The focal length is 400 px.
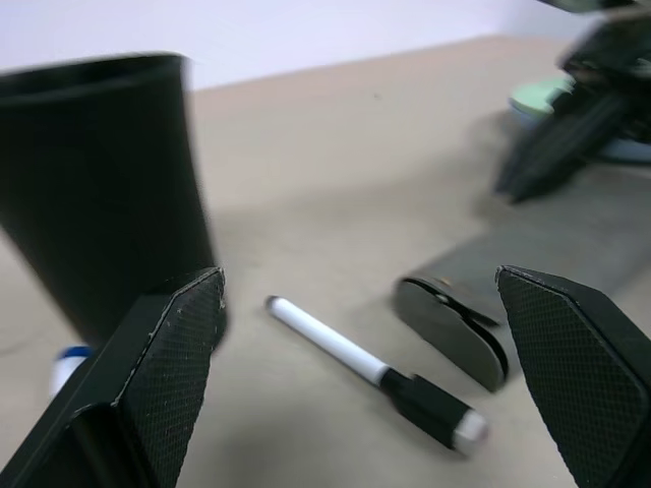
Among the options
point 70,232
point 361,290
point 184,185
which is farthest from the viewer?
point 361,290

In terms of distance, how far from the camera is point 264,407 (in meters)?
0.15

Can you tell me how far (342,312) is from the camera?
0.20 metres

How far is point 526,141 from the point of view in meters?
0.21

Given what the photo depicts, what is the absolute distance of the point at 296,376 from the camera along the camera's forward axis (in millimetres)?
167

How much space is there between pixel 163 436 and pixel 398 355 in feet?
0.40

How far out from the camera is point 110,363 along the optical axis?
61 millimetres

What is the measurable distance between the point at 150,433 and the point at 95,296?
10.1 centimetres

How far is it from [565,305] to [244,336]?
0.15 meters

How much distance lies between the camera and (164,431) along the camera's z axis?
66 mm

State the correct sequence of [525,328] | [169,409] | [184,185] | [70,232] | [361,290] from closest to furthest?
1. [169,409]
2. [525,328]
3. [70,232]
4. [184,185]
5. [361,290]

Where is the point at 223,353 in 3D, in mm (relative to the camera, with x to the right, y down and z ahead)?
(-46, 49, 182)

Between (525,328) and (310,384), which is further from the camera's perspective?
(310,384)

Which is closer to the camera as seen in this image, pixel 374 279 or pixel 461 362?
pixel 461 362

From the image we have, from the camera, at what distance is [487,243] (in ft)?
0.62

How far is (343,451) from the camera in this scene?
137mm

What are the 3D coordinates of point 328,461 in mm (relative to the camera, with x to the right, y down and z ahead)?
(1, 73, 134)

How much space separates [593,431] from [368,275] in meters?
0.15

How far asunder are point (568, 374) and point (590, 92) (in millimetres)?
187

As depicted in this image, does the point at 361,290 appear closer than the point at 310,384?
No

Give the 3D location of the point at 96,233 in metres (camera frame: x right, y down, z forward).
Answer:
(-0.076, -0.004, 0.133)

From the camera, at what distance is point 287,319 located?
7.36 inches

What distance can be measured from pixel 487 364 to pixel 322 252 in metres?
0.12
